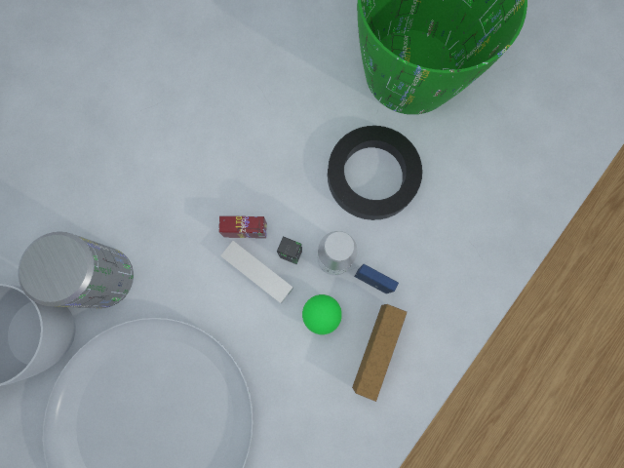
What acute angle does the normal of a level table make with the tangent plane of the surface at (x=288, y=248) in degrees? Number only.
89
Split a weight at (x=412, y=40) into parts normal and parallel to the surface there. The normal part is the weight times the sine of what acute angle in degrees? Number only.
90
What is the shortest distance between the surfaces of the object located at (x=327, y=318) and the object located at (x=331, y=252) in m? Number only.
0.026
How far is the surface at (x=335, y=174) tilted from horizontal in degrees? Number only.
0
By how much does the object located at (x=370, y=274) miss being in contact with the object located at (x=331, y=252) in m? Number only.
0.010
